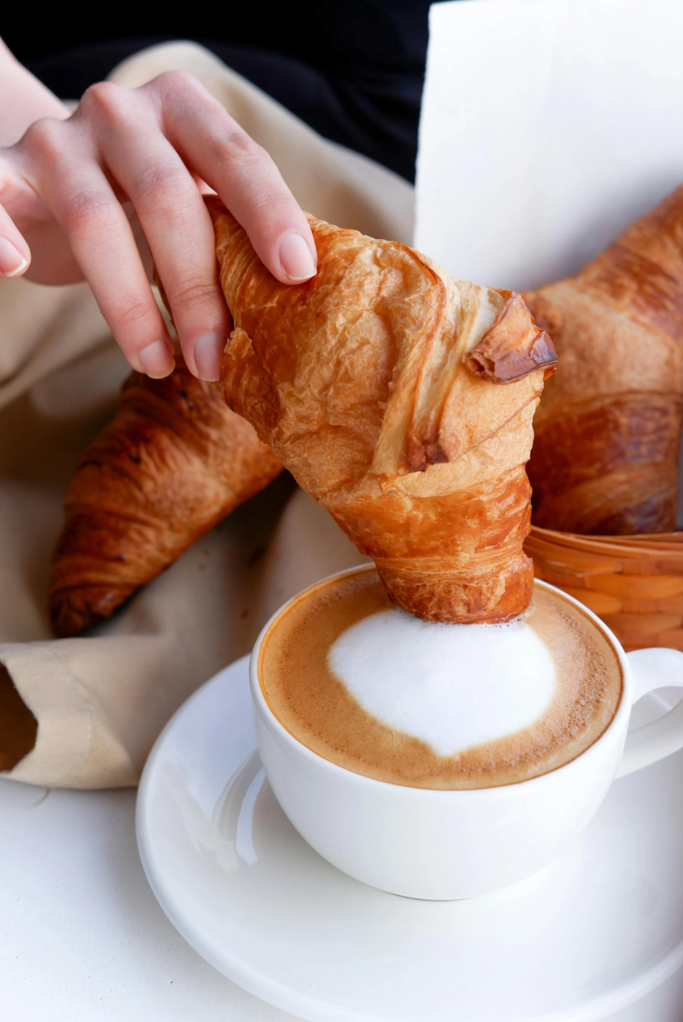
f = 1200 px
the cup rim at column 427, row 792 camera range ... 293mm.
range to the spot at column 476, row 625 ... 330mm.
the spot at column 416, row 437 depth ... 285mm.
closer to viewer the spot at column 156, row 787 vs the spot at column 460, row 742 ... The spot at column 460, row 742.
